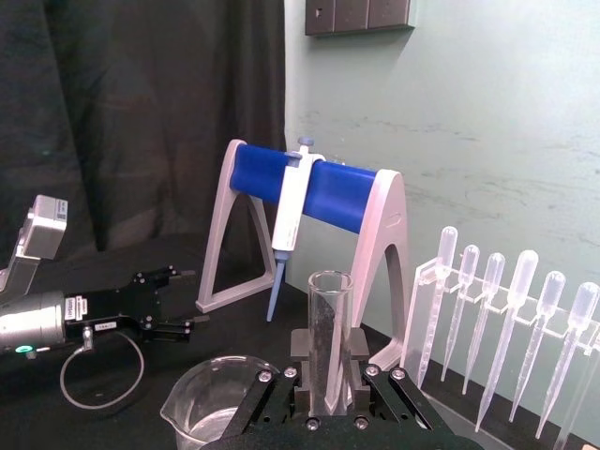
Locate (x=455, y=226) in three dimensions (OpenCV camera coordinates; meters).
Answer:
(0.321, 0.002, 0.761)

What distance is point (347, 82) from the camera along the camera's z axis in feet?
2.759

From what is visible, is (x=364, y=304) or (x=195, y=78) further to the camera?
(x=195, y=78)

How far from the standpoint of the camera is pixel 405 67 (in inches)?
29.05

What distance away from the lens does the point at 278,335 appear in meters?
0.578

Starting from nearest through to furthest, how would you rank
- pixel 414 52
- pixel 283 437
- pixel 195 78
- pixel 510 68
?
pixel 283 437
pixel 510 68
pixel 414 52
pixel 195 78

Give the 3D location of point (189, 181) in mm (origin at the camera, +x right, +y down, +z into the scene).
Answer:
(-270, -109, 909)

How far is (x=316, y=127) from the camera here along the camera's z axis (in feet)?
3.098

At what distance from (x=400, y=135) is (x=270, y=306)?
0.493 metres

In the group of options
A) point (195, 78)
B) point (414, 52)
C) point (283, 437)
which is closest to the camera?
point (283, 437)

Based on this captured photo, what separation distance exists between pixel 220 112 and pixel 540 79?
0.658 meters

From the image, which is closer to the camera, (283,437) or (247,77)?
(283,437)

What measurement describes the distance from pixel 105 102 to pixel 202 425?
0.661m

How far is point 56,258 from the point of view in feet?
2.507

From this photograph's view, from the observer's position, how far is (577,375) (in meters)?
0.671

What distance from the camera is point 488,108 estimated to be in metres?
0.654

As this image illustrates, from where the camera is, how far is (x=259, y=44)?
0.877 m

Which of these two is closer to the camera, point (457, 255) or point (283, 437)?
point (283, 437)

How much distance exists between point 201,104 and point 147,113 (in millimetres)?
126

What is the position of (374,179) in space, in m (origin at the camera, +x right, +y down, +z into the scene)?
(0.079, -0.049, 0.392)

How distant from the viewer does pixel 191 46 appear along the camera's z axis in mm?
811

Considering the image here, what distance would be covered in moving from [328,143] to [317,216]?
52.5 centimetres

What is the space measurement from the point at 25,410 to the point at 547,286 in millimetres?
554
